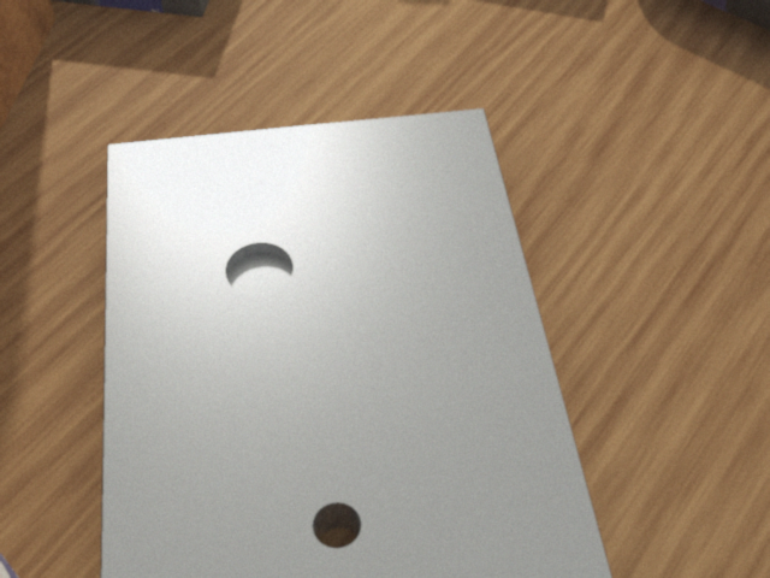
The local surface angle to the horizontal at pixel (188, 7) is 90°.
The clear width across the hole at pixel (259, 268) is 0.7 in.
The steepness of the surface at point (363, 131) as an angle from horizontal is 0°.
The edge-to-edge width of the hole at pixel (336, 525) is 0.4 in.
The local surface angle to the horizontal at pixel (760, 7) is 77°.
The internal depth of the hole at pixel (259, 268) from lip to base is 0.2 in.
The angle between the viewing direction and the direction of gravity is 36°.
